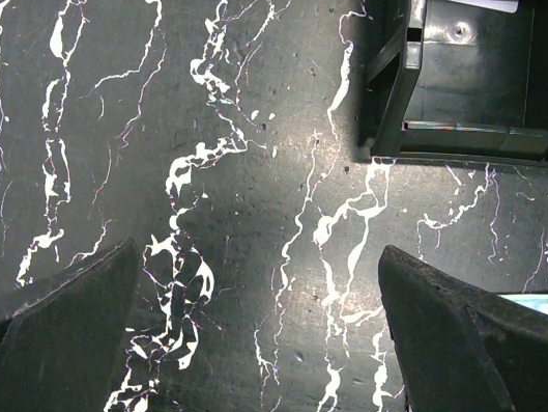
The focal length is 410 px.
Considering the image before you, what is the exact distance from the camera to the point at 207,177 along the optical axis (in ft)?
0.92

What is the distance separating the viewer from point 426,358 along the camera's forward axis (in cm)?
10.7

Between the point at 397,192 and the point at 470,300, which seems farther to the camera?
the point at 397,192

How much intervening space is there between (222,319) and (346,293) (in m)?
0.09

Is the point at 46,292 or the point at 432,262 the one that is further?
the point at 432,262

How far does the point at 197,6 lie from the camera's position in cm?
27.3

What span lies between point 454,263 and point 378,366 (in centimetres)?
9.0

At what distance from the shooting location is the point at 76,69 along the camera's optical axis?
0.27m

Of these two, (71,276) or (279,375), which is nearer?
(71,276)

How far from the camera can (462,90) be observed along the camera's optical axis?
0.908ft

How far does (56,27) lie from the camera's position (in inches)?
10.73

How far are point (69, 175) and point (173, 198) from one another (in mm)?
75

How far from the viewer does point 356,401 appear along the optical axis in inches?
11.34

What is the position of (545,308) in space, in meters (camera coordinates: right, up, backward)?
(0.186, -0.070, -0.282)

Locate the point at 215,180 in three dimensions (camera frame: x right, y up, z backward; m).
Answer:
(-0.040, 0.018, -0.279)

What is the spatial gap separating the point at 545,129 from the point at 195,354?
274 mm

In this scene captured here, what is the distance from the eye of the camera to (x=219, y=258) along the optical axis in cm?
28.2

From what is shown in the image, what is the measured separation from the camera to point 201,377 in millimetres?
286

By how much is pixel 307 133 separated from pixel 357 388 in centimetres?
18.2

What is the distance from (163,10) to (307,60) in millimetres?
104

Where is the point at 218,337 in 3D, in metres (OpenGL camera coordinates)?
(-0.039, -0.092, -0.285)
